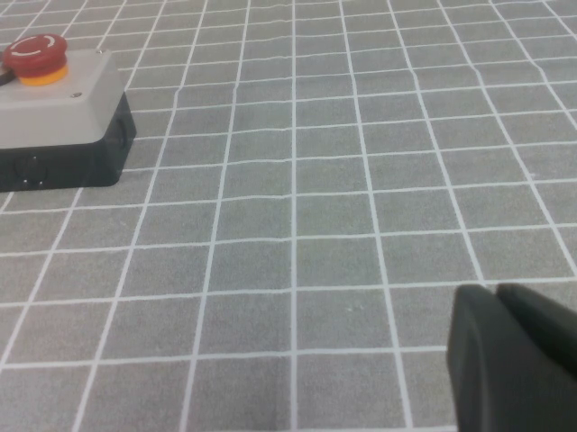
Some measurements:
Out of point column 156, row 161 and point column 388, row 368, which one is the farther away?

Point column 156, row 161 is the more distant one.

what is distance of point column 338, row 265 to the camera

It's about 0.297 m away.

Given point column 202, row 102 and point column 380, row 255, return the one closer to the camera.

Closer: point column 380, row 255

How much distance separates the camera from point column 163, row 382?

Roughly 0.254 m from the viewpoint.

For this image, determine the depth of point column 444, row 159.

Approximately 0.356 m.

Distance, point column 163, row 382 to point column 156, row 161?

That's roughly 0.179 m.

